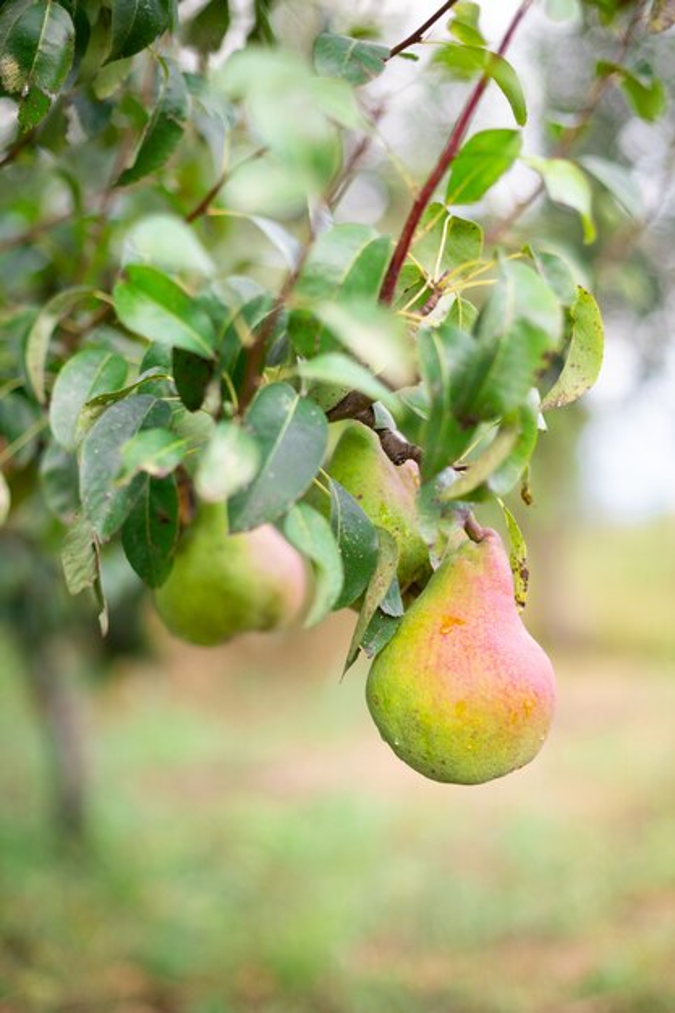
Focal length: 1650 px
Prompt: Tell me the distance between the green pear at x=463, y=675 and the spot at x=510, y=649. Answer in a sentence.
Response: The direct distance between the green pear at x=463, y=675 and the spot at x=510, y=649 works out to 0.027 m.

Prompt: What is the depth value of the spot at x=188, y=377? Answer in a sentence.
Response: From the lens, the spot at x=188, y=377 is about 0.669 m away.

Prompt: Work out how far the green pear at x=463, y=675 is from the camera's viewpoint. Answer in a sentence.
Response: The green pear at x=463, y=675 has a depth from the camera of 0.716 m.

Prompt: Measure the green leaf at x=509, y=345 to the drooping leaf at x=280, y=455, straight line. Answer in a sentence.
Response: The actual distance between the green leaf at x=509, y=345 and the drooping leaf at x=280, y=455 is close to 0.096 m.

Prompt: Estimate the distance from the camera to the green leaf at x=509, y=345. Answer in a sentence.
Response: The green leaf at x=509, y=345 sits 0.597 m from the camera.

Prompt: Depth comparison between the spot at x=365, y=256 and the spot at x=510, y=649: which is farther? Answer in a sentence.
Response: Of the spot at x=365, y=256 and the spot at x=510, y=649, the one with the larger depth is the spot at x=510, y=649.

